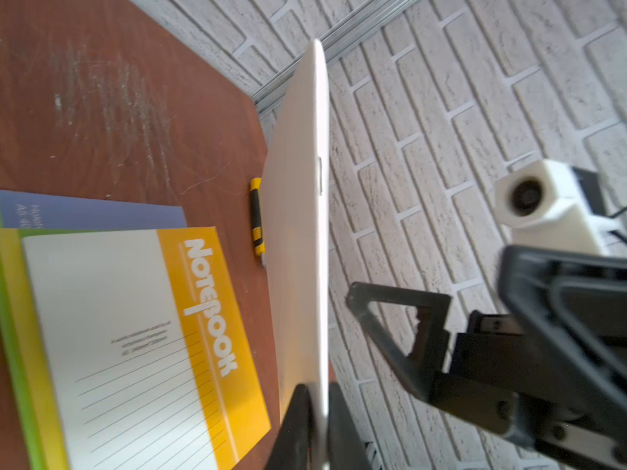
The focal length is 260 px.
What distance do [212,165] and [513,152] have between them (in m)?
0.472

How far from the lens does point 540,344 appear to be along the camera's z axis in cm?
7.8

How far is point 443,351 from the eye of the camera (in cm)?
16.8

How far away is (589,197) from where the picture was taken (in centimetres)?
13.6

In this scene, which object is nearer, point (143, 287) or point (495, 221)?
point (143, 287)

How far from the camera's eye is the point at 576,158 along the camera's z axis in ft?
1.272

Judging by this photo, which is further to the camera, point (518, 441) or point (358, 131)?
point (358, 131)

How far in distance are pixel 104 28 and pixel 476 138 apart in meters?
0.538

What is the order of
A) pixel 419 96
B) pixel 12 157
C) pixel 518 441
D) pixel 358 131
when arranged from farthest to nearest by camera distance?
pixel 358 131, pixel 419 96, pixel 12 157, pixel 518 441

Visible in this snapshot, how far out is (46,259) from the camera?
17.5 cm

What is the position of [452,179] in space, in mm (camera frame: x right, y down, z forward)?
(245, -91, 461)

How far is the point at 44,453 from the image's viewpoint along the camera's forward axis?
5.90 inches

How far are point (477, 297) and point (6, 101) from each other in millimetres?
586

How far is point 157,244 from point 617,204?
58.8 centimetres

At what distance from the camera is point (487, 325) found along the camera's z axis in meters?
0.162

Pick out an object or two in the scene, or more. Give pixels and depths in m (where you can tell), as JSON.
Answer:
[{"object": "thin white sheet", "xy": [298, 203]}, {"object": "yellow-black utility knife", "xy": [255, 220]}, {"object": "closed yellow notebook", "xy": [111, 305], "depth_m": 0.193}]

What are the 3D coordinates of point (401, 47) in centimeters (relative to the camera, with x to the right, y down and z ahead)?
(17.4, -34.5, 52.2)

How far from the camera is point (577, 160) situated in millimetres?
387
